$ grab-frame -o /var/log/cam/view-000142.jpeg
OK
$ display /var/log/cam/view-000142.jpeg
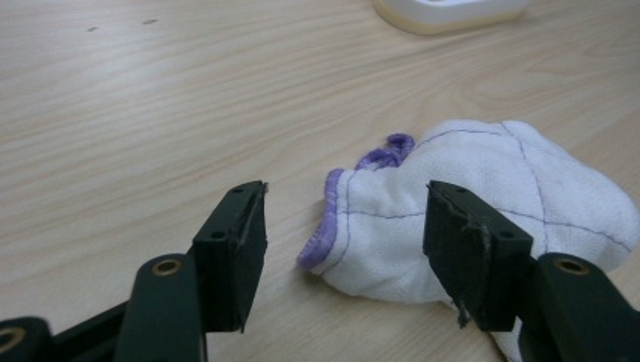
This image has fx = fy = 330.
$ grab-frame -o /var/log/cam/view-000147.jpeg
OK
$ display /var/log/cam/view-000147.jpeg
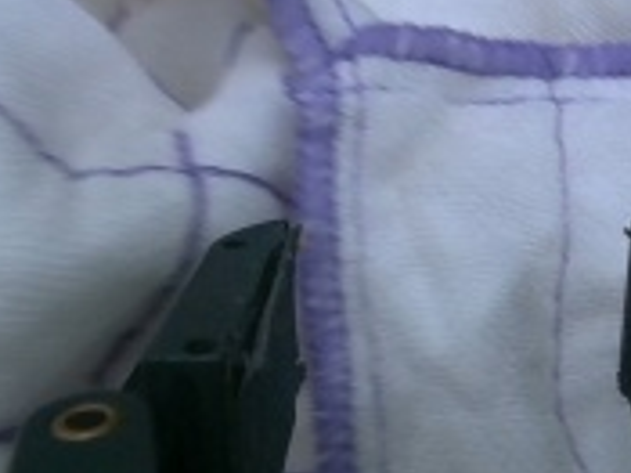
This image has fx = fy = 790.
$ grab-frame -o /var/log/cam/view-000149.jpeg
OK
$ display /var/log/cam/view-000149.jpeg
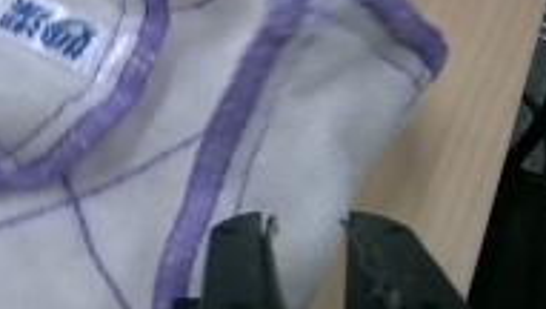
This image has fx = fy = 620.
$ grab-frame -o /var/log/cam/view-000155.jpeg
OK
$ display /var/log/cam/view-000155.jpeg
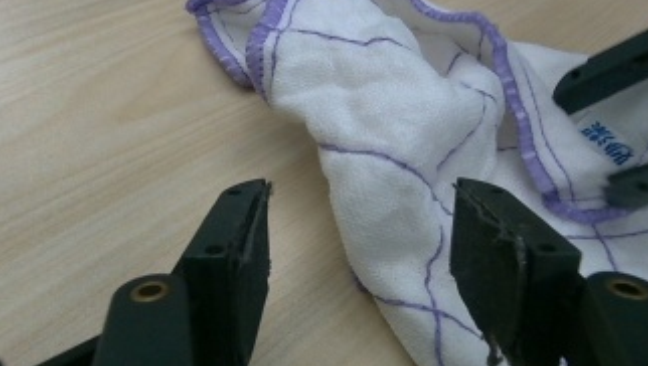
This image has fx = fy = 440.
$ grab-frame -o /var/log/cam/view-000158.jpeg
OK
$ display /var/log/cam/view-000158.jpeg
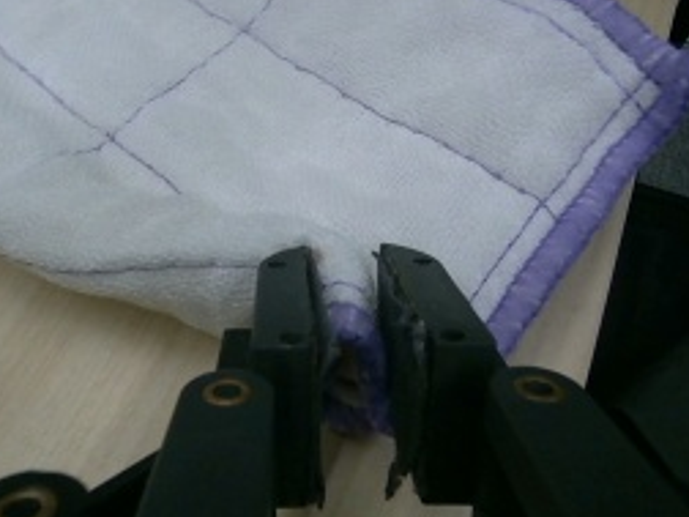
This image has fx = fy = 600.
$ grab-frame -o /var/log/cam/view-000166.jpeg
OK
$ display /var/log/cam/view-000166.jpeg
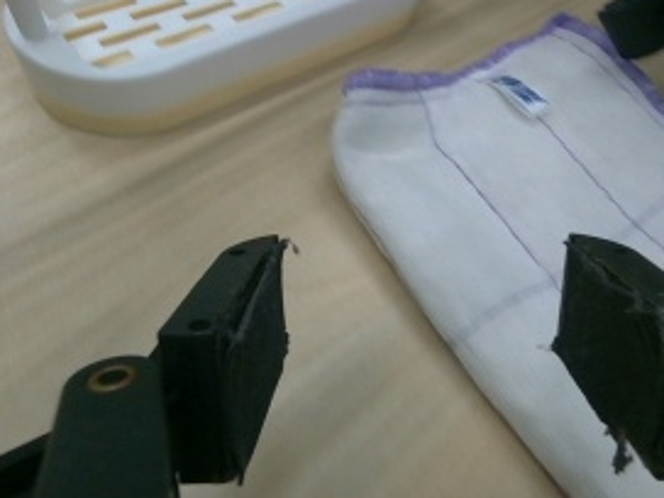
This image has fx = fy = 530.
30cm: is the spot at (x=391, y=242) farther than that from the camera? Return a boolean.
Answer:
false
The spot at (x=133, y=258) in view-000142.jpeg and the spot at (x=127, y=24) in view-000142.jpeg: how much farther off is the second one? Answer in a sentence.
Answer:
I'd say 7.3cm.
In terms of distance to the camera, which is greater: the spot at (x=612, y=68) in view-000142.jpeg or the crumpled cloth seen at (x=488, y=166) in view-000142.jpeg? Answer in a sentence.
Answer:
That's the spot at (x=612, y=68) in view-000142.jpeg.
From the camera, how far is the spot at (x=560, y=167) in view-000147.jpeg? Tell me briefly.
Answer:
Depth: 14.6cm.
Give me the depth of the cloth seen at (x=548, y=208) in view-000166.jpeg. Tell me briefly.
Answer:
Depth: 17.8cm.
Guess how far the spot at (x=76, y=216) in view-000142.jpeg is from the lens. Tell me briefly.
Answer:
13.3cm.
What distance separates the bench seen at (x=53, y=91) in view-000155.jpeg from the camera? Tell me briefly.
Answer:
About 16.5cm from the camera.
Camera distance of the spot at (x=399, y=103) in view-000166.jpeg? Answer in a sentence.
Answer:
The camera is 18.9cm from the spot at (x=399, y=103) in view-000166.jpeg.
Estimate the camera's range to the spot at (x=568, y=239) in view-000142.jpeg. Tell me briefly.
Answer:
10.9cm, roughly.
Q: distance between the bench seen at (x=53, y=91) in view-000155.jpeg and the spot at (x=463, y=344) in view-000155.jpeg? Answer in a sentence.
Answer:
It comes to 16.9cm.
